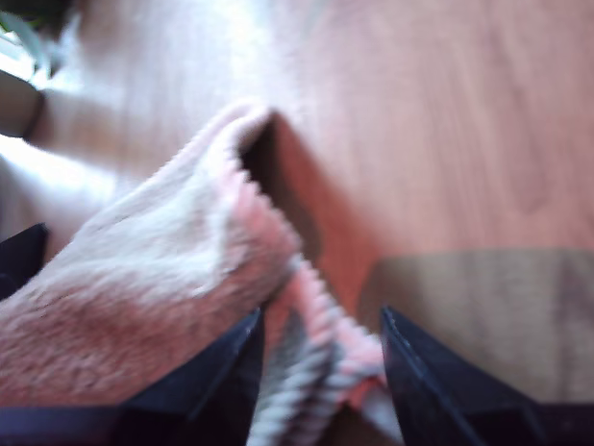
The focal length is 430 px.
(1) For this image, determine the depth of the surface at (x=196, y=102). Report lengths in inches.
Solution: 10.2 inches.
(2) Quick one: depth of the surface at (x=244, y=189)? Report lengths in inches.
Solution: 6.6 inches.
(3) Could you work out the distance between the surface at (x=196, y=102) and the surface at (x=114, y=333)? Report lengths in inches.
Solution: 5.9 inches.
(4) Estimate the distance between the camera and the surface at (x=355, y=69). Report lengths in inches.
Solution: 7.2 inches.
